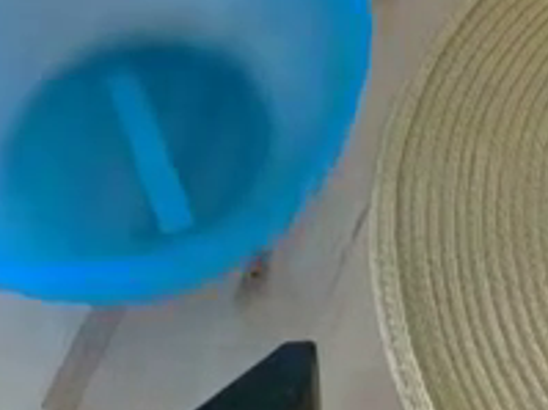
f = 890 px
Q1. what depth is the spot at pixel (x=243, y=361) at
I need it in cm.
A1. 29.8 cm

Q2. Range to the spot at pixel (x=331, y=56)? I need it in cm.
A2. 29.8 cm

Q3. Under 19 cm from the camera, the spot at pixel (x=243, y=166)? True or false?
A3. false

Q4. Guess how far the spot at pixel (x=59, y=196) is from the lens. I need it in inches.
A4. 13.2 in

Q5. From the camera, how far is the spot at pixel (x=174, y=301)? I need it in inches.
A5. 12.3 in

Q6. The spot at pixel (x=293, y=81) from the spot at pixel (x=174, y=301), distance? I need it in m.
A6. 0.089 m

